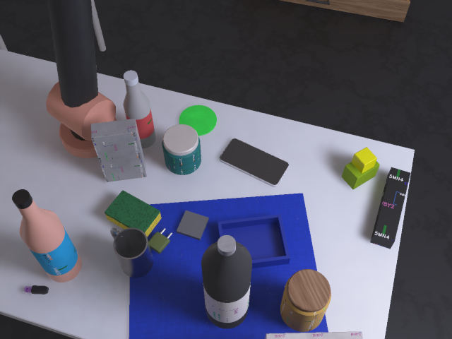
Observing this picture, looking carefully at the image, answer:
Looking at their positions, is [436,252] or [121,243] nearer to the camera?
[121,243]

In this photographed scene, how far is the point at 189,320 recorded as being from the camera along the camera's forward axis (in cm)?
113.9

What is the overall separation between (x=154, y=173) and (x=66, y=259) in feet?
1.033

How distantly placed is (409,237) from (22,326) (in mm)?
1319

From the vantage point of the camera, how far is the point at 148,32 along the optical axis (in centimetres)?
247.1

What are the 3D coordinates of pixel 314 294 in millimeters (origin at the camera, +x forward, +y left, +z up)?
(1036, -165, -233)

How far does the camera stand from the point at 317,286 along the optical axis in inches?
41.11

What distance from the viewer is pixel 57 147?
4.521 feet

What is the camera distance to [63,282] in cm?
118.6

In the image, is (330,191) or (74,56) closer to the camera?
(74,56)

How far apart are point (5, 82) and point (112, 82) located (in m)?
0.289

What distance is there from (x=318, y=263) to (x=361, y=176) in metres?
0.227

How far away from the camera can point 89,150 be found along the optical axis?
133.3cm

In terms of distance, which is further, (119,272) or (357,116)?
(357,116)

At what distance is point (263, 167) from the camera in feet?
4.379

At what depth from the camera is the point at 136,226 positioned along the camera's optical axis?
121.8cm

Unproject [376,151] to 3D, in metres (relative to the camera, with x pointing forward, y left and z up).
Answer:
(1.370, -0.372, 0.044)
